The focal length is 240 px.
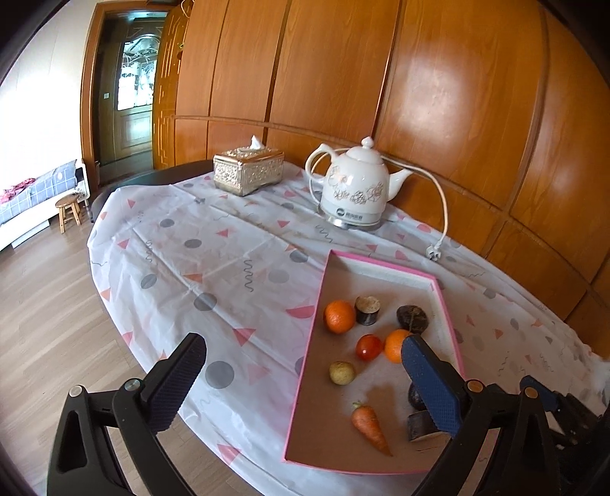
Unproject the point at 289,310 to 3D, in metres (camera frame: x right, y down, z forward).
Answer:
(-0.018, 0.056, 0.291)

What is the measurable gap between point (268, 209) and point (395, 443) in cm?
47.3

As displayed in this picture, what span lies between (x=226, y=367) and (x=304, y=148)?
0.654m

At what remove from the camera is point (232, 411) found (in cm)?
18.2

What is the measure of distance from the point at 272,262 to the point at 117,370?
0.794 m

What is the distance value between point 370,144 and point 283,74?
1.395 feet

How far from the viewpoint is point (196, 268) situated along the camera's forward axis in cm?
32.3

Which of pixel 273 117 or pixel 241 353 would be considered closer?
pixel 241 353

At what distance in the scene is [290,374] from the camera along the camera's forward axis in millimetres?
220

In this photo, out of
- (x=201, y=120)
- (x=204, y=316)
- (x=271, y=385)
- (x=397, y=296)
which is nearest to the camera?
(x=271, y=385)

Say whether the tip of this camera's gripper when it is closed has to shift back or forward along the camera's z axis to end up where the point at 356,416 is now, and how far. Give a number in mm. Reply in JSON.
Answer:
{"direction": "forward", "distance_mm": 45}

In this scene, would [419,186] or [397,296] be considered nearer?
[397,296]

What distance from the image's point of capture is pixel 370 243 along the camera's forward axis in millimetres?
450

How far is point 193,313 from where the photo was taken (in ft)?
0.844

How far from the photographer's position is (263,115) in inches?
26.72

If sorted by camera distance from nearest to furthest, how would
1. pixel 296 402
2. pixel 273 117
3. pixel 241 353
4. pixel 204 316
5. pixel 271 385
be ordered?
pixel 296 402, pixel 271 385, pixel 241 353, pixel 204 316, pixel 273 117

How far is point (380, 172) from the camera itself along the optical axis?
1.434 ft

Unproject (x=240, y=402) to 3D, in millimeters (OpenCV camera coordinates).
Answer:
(-60, 130, 190)

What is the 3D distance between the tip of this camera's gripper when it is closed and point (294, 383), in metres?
0.118

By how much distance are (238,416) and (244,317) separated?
4.69 inches

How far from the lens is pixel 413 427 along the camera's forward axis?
0.163m

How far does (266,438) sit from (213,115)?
1.090 meters

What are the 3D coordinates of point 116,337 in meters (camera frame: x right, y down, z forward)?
(-0.766, 0.295, 0.701)

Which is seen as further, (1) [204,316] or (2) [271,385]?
(1) [204,316]

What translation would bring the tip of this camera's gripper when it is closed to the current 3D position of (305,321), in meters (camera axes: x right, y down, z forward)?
(0.003, 0.033, 0.151)

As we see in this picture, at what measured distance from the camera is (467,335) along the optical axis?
295mm

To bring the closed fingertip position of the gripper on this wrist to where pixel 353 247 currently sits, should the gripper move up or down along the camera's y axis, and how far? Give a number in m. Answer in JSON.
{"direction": "up", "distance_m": 0.069}
